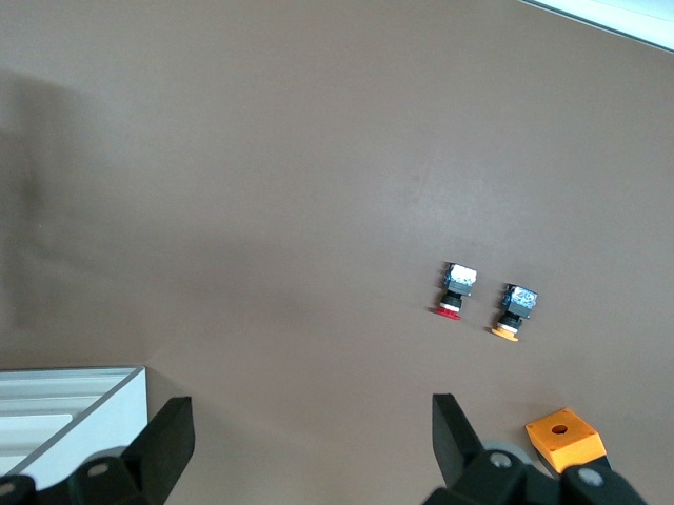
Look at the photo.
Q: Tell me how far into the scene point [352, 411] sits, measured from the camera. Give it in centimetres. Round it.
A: 62
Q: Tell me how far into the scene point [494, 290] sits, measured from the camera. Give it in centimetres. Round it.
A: 61
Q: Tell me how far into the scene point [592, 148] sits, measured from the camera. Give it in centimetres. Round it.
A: 59
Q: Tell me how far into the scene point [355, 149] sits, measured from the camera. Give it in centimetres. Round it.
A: 58
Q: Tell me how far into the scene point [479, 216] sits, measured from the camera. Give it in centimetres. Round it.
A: 60
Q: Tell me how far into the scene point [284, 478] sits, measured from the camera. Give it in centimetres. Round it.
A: 63
